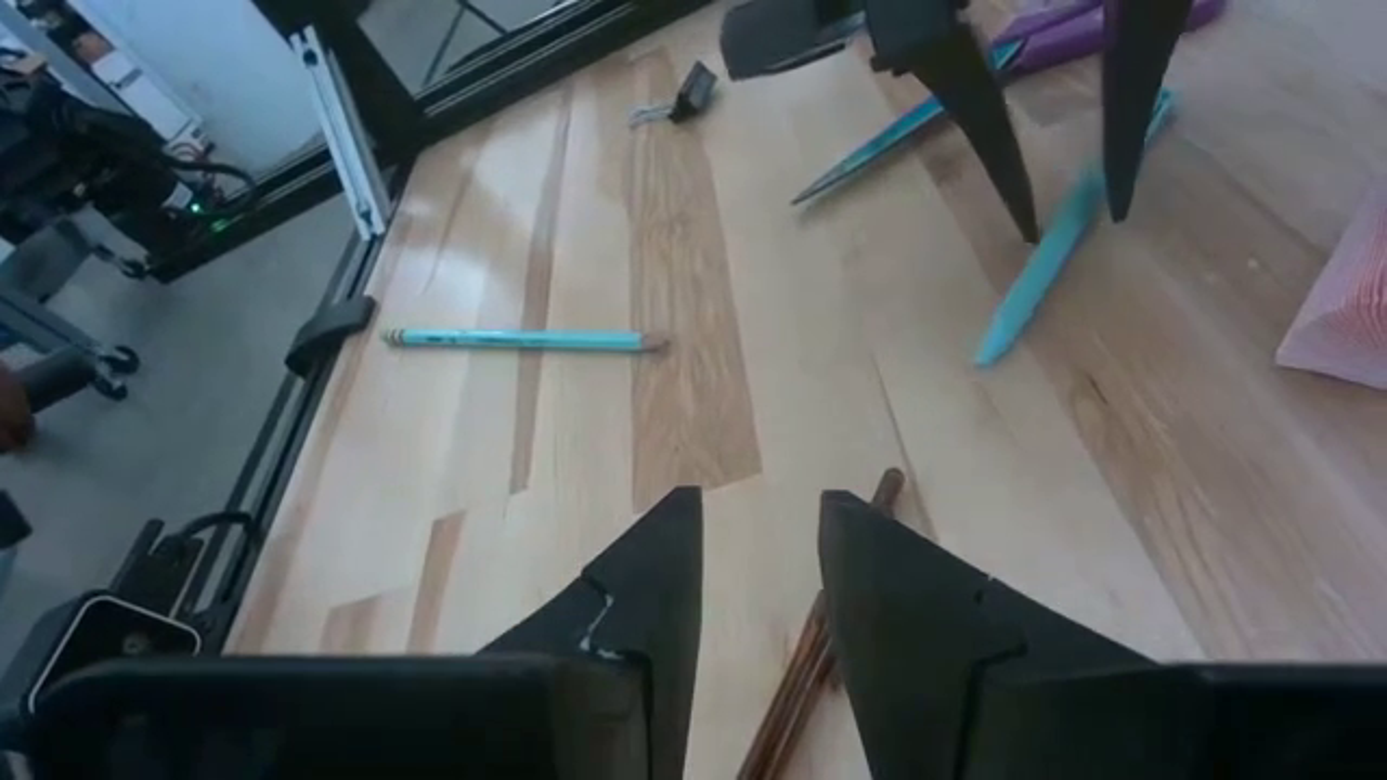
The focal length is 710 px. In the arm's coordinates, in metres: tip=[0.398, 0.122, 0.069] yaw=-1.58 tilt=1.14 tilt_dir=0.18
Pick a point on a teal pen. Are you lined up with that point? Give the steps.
Teal pen: pixel (1086, 196)
Spot straight below the gripper: (883, 698)
Offset right in the picture: about 0.098 m
Offset up in the picture: about 0.150 m
Picture right, in the arm's axes = (cos(yaw), sin(yaw)) = (cos(-1.58), sin(-1.58)) = (-0.009, -1.000)
Picture up, in the arm's axes = (-sin(yaw), cos(yaw)) = (1.000, -0.009)
Move = offset right * picture right + offset up * picture up = 0.098 * (-0.009, -1.000) + 0.150 * (1.000, -0.009) = (0.149, -0.099) m
New position = tip + move = (0.398, 0.122) + (0.149, -0.099) = (0.547, 0.023) m
Distance to move = sqrt(0.149^2 + (-0.099)^2) = 0.179 m
Lined up (within 0.02 m)? 0.179 >= 0.02, so no
